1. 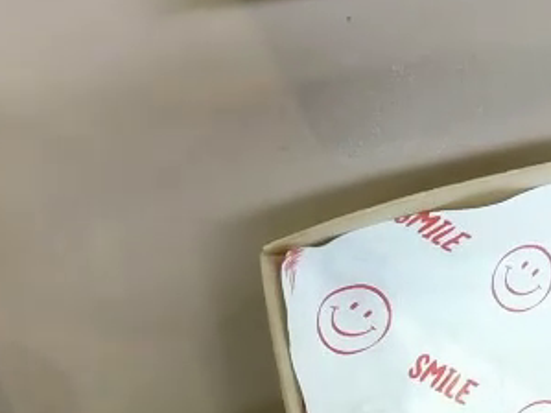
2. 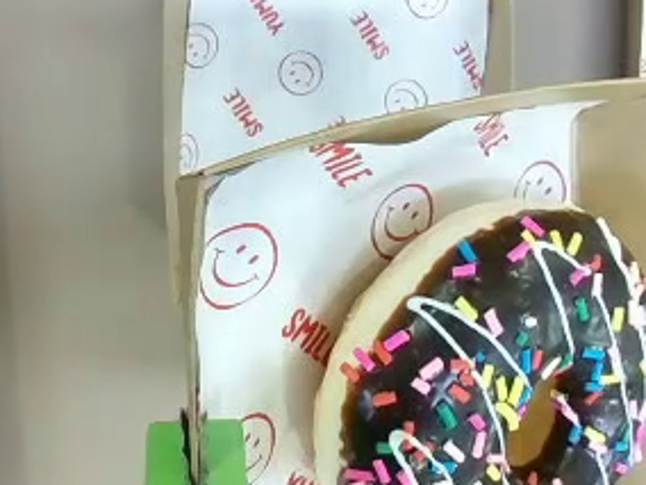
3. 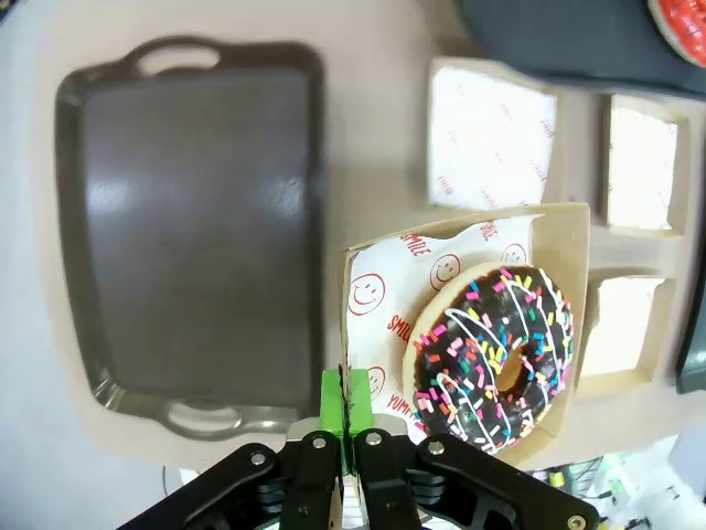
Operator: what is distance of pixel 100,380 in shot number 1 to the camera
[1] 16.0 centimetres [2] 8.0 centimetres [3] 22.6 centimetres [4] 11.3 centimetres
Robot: [1]
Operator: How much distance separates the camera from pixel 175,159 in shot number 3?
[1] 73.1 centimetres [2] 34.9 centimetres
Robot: [2]
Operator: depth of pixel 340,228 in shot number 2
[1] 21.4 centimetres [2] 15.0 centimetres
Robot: [2]
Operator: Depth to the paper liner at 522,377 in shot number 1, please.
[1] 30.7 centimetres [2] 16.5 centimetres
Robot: [2]
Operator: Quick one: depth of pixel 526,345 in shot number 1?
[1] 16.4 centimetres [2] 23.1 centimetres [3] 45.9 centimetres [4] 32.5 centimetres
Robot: [1]
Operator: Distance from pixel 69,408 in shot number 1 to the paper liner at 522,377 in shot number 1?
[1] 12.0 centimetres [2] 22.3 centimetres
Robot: [1]
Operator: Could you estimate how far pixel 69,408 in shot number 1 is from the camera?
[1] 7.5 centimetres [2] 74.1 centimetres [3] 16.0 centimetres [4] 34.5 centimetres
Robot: [3]
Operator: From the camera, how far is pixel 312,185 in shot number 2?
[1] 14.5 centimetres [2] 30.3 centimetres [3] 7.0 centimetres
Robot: [1]
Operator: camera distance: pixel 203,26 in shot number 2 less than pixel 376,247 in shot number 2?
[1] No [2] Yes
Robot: [1]
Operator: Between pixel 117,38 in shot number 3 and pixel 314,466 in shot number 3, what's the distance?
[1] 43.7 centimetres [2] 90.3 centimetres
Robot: [1]
